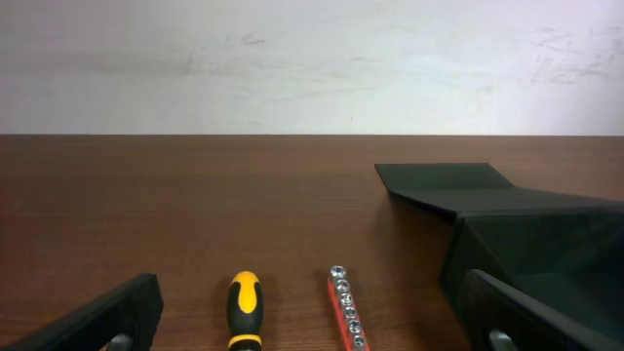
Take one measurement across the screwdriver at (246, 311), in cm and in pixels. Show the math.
Real span ≈ 2.8 cm
Endpoints: (227, 311), (262, 311)
Span in pixels = 262 − 227 = 35 px
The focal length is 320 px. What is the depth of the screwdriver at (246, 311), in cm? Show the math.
Depth = focal length × real span ÷ span in pixels = 320 × 2.8 ÷ 35 = 25.6 cm
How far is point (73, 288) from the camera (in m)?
0.291
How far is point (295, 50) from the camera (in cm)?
54.3
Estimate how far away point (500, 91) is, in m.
0.618
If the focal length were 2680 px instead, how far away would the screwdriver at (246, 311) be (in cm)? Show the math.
Depth = focal length × real span ÷ span in pixels = 2680 × 2.8 ÷ 35 = 214.4 cm
